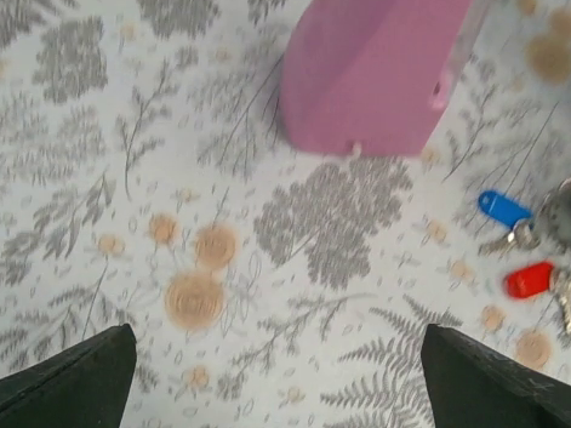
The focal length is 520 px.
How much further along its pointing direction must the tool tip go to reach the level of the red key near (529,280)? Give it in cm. roughly 16.9 centimetres
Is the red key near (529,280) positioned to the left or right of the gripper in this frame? right
